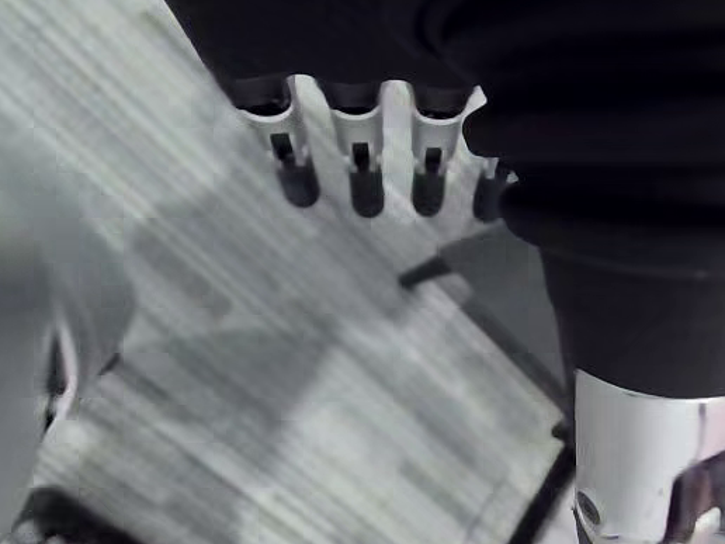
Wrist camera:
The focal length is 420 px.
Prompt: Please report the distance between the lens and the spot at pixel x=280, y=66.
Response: approx. 9.3 centimetres

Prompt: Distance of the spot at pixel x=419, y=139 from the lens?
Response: approx. 15.1 centimetres

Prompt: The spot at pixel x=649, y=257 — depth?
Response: approx. 5.8 centimetres

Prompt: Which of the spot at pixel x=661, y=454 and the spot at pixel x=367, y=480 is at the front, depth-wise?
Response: the spot at pixel x=661, y=454

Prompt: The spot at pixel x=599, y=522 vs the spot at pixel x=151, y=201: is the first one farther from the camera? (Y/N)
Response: N

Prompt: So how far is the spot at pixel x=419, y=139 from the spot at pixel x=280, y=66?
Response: approx. 6.9 centimetres

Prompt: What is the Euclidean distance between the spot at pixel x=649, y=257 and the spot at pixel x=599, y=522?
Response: approx. 6.7 centimetres

